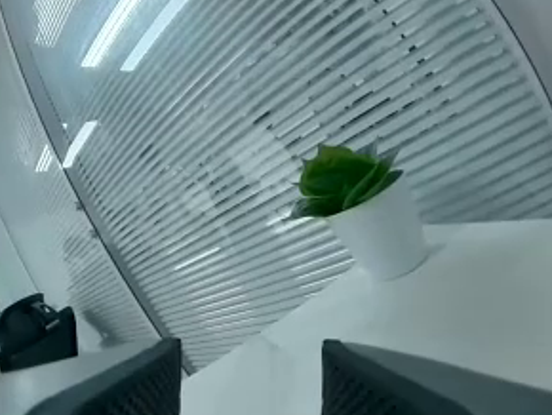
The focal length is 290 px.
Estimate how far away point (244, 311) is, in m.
0.681
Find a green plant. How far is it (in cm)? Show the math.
Location: (341, 177)
Opposite edges: (299, 182), (400, 176)
Span in the image = sqrt((400 - 299)^2 + (182 - 176)^2) = 101 px
Real span: about 10.6 cm
Depth = focal length * real span / span in the image = 290 * 10.6 / 101 = 30.4 cm
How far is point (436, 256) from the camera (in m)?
0.276
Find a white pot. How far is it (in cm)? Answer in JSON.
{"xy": [383, 231], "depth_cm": 27.8}
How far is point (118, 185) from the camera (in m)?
0.786
